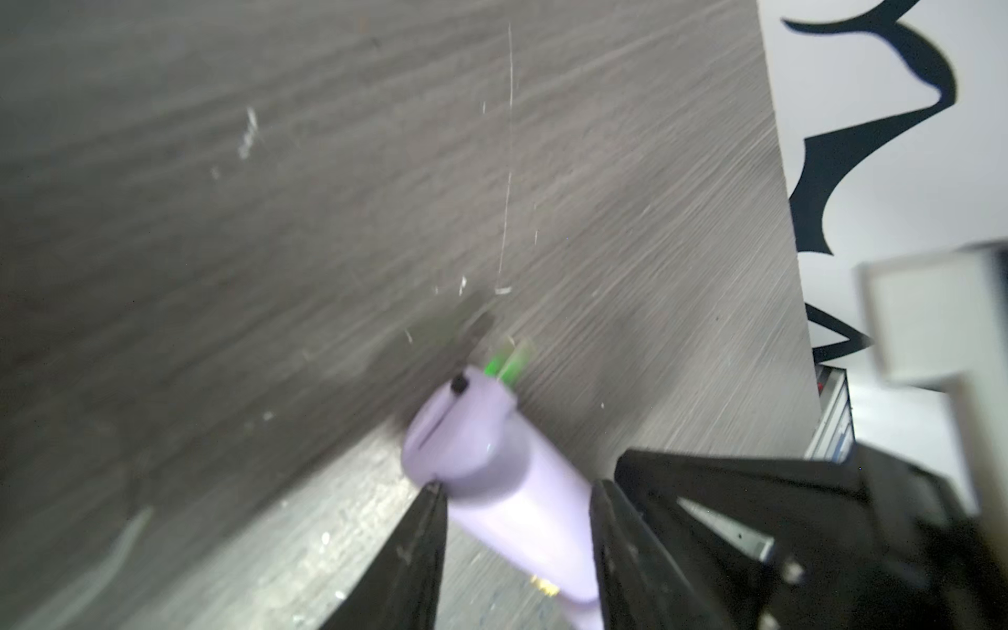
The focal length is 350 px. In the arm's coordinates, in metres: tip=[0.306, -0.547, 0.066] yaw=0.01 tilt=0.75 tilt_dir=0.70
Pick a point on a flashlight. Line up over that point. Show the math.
Flashlight: at (512, 491)
Where the gripper would land: (504, 494)
Gap right in the picture ≈ 0.002 m
Gap up in the picture ≈ 0.000 m
Picture right, in the arm's axes = (cos(yaw), sin(yaw)) = (cos(0.01), sin(0.01)) = (1.000, 0.010)
Picture up, in the arm's axes = (-sin(yaw), cos(yaw)) = (-0.010, 1.000)
Move = gap right · picture right + gap up · picture up = 0.002 · (1.000, 0.010) + 0.000 · (-0.010, 1.000) = (0.002, 0.000) m
Target = tip + move = (0.306, -0.547) + (0.002, 0.000) = (0.308, -0.547) m
Distance to move = √(0.002² + 0.000²) = 0.002 m
Lined up already (within 0.02 m)? 0.002 < 0.02, so yes
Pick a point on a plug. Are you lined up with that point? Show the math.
Plug: at (511, 459)
Where the gripper would land: (504, 494)
Gap right in the picture ≈ 0.004 m
Gap up in the picture ≈ 0.007 m
Picture right, in the arm's axes = (cos(yaw), sin(yaw)) = (cos(0.01), sin(0.01)) = (1.000, 0.010)
Picture up, in the arm's axes = (-sin(yaw), cos(yaw)) = (-0.010, 1.000)
Move = gap right · picture right + gap up · picture up = 0.004 · (1.000, 0.010) + 0.007 · (-0.010, 1.000) = (0.004, 0.007) m
Target = tip + move = (0.306, -0.547) + (0.004, 0.007) = (0.310, -0.540) m
Distance to move = √(0.004² + 0.007²) = 0.008 m
Lined up (within 0.02 m)? 0.008 < 0.02, so yes
